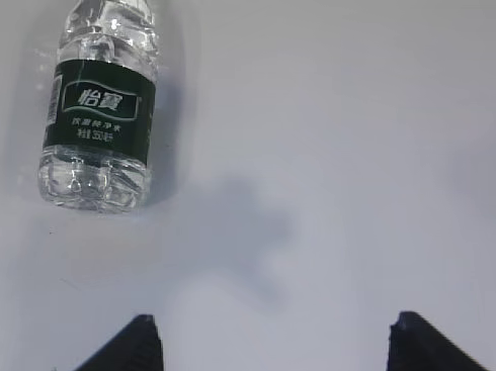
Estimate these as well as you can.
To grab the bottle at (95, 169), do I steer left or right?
left
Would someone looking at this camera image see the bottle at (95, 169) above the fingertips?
yes
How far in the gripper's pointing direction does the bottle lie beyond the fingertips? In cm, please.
18.3
